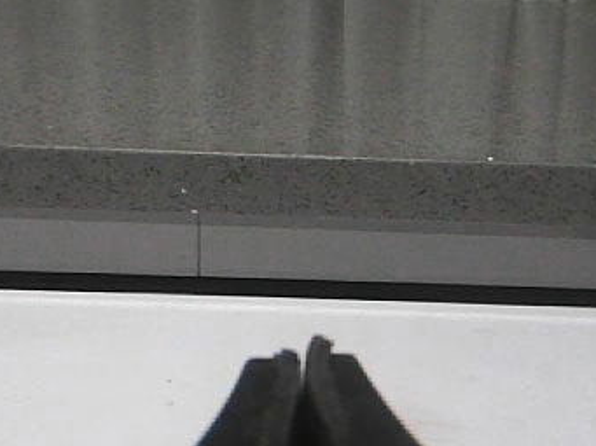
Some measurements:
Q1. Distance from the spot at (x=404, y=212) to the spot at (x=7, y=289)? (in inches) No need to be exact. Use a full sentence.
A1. From the spot at (x=7, y=289) to the spot at (x=404, y=212) it is 10 inches.

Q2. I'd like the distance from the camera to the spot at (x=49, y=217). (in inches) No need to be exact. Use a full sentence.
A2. The distance from the camera to the spot at (x=49, y=217) is 21 inches.

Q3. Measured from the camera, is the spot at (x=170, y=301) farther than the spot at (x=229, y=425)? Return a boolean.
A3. True

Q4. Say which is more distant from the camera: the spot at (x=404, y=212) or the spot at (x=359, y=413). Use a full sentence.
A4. Comparing the spot at (x=359, y=413) and the spot at (x=404, y=212), the more distant object is the spot at (x=404, y=212).

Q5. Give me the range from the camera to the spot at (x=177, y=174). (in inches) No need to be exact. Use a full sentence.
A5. The camera sees the spot at (x=177, y=174) at a depth of 20 inches.

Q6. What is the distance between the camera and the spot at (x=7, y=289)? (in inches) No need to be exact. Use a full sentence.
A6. Looking through the camera, the spot at (x=7, y=289) is about 21 inches away.

